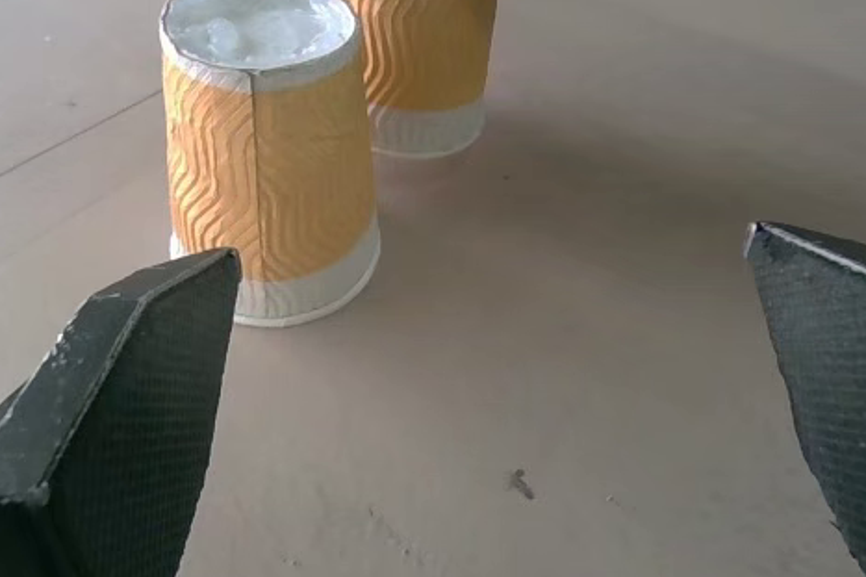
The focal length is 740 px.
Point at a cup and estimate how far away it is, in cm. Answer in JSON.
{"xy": [266, 104], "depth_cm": 19.3}
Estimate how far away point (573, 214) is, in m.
0.284
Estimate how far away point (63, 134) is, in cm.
29.9
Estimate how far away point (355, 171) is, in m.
0.225
